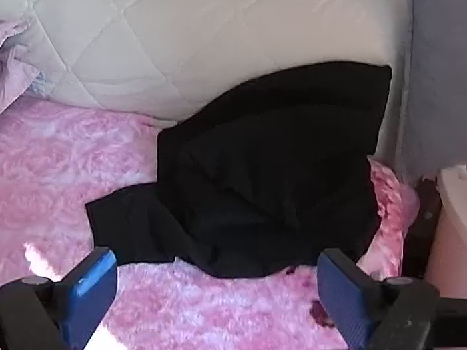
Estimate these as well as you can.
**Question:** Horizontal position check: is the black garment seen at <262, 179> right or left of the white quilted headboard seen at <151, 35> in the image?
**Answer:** right

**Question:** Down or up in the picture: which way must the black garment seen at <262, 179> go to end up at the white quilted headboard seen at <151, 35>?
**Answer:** up

